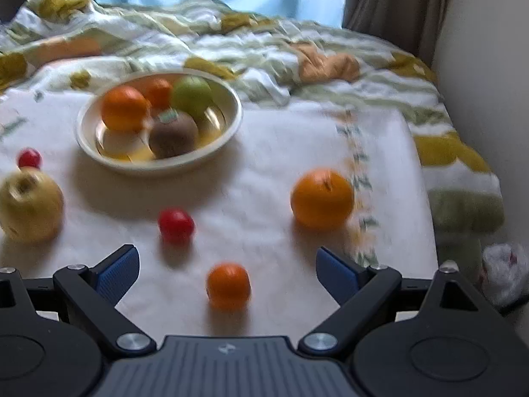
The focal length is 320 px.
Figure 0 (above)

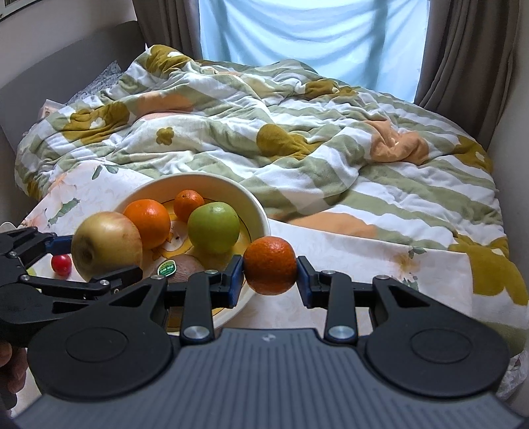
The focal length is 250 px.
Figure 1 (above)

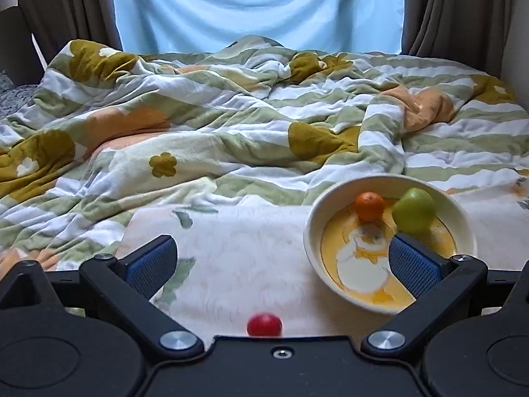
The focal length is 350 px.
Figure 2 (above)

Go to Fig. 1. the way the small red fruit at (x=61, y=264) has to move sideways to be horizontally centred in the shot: right.
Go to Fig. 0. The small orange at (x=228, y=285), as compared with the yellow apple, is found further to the right in the image.
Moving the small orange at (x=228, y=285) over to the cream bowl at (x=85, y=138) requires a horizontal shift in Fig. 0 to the left.
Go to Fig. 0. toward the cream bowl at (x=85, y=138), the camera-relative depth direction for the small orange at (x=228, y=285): farther
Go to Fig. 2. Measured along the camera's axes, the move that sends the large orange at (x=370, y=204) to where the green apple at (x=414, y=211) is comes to 4.4 cm to the right, 0.5 cm down and 2.8 cm back.
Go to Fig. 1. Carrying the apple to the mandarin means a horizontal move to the right in the frame.
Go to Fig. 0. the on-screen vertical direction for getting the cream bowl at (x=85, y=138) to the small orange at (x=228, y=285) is down
